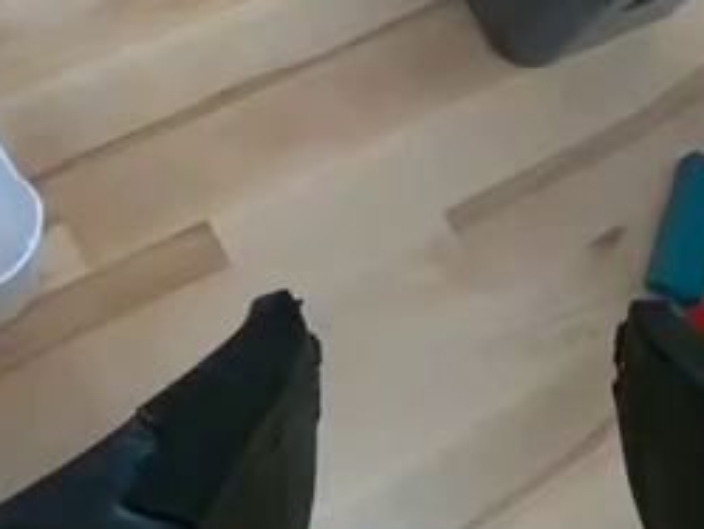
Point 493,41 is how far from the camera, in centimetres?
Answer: The camera is 44.2cm from point 493,41.
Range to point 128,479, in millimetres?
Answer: Estimated at 66mm.
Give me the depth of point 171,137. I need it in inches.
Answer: Maybe 15.9in.
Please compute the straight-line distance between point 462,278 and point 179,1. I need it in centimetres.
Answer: ~18.3cm
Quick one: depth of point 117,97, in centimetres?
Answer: Close to 40.3cm.
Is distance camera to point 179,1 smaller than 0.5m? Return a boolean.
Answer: true
